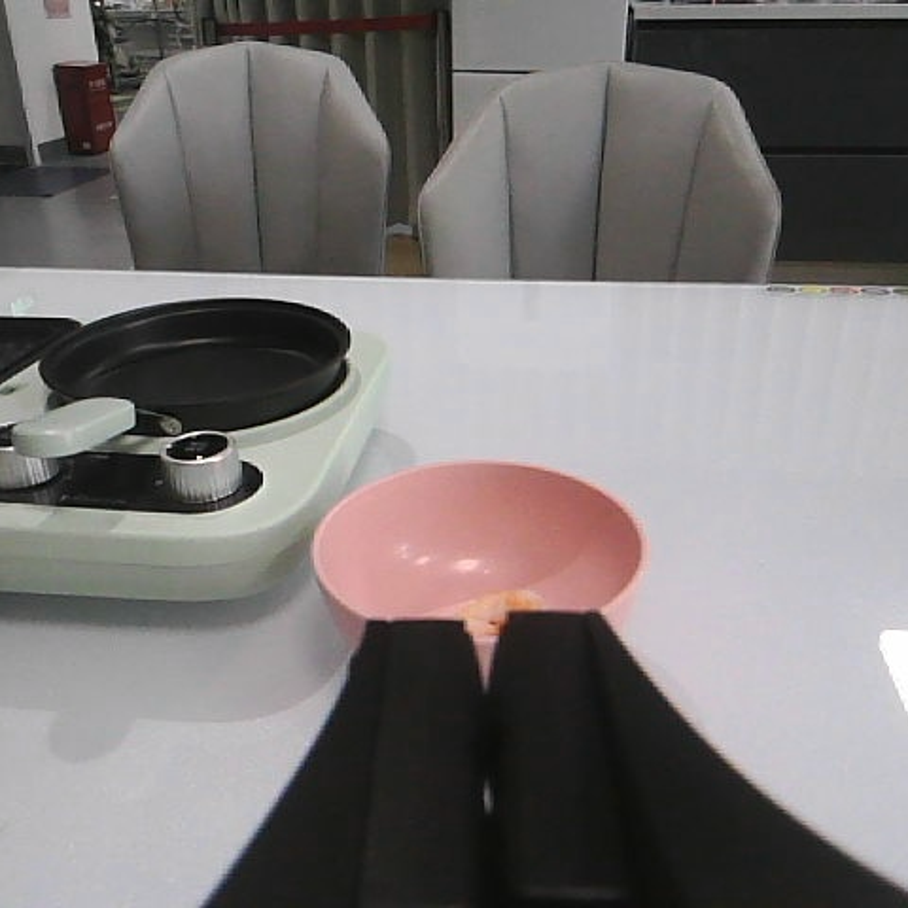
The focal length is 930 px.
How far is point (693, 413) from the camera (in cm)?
62.1
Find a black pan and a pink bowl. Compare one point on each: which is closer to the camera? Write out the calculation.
Black pan: pixel (210, 364), depth ≈ 55.5 cm
Pink bowl: pixel (437, 538), depth ≈ 42.1 cm
Compare the depths: 42.1 < 55.5
Closer to the camera: pink bowl
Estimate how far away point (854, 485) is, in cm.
53.1
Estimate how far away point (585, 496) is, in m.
0.412
